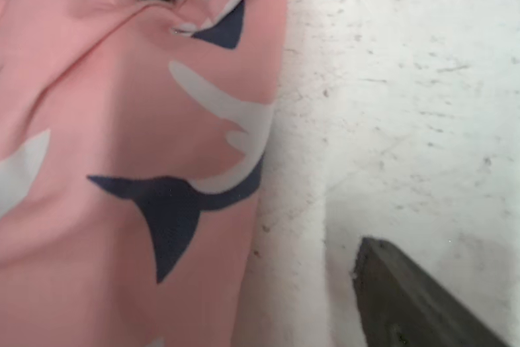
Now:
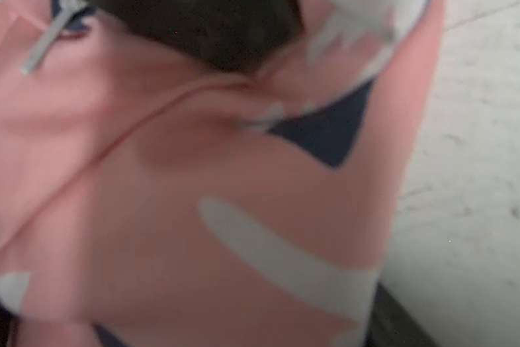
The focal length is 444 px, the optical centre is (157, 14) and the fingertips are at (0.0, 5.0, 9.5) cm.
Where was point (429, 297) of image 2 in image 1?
[280, 159]
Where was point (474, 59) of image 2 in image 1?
out of view
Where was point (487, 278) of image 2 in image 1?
[312, 139]
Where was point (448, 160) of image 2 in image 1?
[289, 65]
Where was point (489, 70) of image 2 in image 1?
[310, 4]
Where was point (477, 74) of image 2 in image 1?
[303, 7]
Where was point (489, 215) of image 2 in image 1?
[312, 97]
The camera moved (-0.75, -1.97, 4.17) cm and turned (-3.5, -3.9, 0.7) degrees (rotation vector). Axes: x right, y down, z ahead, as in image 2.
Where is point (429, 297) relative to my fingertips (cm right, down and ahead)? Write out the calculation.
In image 1: (280, 159)
Lens distortion: small
Without the rotation = (280, 159) rotated by (3.5, 3.9, -0.7) degrees = (312, 131)
Parallax in y = 131 - 297 = -166 px
Pixels from centre = 131 - 14 = 117 px
Depth = (focal length * move down - pixels from centre * move ahead) / parallax = (444 * (-1.97) - 117 * 4.17) / (-166) = (-874.68 - 487.89) / (-166) = -1362.57 / (-166) = 8.2 cm
Right of the camera ≈ 5.0 cm
Down from the camera ≈ 4.9 cm
Offset = (right, down, depth) - fingertips = (5.0, 4.9, 8.2) - (0.0, 5.0, 9.5) = (5.0, -0.1, -1.3) cm
Between the fingers? no
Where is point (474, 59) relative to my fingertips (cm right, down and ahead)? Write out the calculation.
In image 1: out of view, so can't triangulate
Depth ≈ 7.8 cm
Right of the camera = (x - centre x) * depth / focal length = (474 - 157) * 7.8 / 444 = 5.6 cm
Down from the camera = (y - centre y) * depth / focal length = (59 - 14) * 7.8 / 444 = 0.8 cm
Offset = (right, down, depth) - fingertips = (5.6, 0.8, 7.8) - (0.0, 5.0, 9.5) = (5.6, -4.2, -1.7) cm
Between the fingers? no
